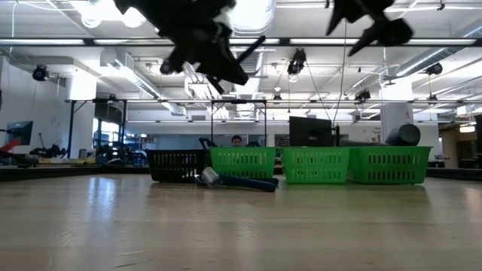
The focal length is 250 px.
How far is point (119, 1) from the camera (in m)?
0.337
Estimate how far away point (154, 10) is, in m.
0.339
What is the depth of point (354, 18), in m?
0.491
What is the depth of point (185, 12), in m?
0.334
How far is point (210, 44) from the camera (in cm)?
33.6
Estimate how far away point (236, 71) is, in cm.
37.2
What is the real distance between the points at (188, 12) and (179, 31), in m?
0.065
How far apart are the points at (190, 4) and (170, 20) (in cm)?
3.5
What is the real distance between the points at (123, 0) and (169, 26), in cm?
7.2
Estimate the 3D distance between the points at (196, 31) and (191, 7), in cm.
7.6
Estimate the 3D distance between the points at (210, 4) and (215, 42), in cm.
5.0
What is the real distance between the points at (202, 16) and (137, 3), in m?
0.093
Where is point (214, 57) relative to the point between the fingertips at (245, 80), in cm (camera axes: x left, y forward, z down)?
4.6, -2.5, -2.8
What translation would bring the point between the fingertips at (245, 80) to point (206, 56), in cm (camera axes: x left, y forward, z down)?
5.5, -4.5, -2.3
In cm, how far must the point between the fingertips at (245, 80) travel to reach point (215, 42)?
7.9
